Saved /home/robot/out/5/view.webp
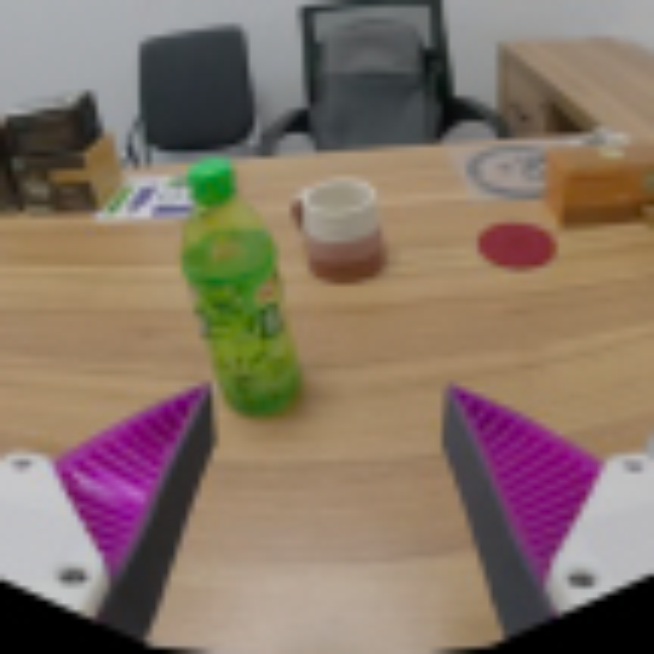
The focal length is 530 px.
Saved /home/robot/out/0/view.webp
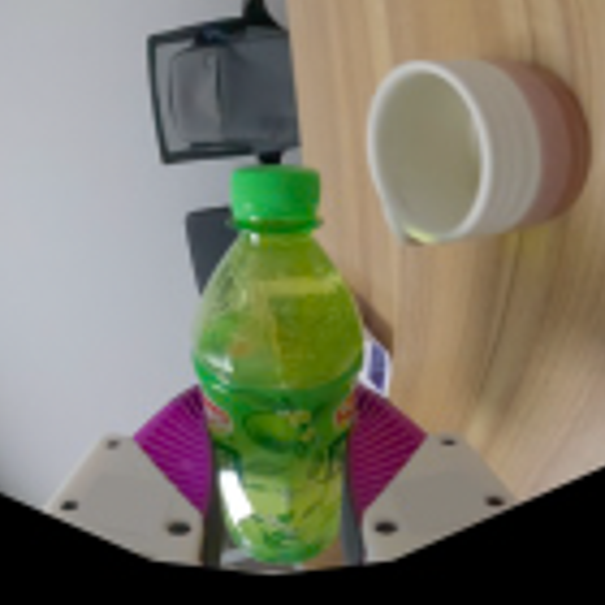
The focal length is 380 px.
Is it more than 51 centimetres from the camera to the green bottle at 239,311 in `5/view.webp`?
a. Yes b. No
b

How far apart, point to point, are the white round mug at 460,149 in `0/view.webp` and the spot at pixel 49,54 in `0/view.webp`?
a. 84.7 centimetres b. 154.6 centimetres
b

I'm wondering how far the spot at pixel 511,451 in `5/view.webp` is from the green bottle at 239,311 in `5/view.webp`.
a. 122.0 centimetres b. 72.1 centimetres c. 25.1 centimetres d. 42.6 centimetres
c

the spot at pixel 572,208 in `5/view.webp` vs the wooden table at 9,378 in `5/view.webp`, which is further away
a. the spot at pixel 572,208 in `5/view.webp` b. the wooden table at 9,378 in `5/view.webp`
a

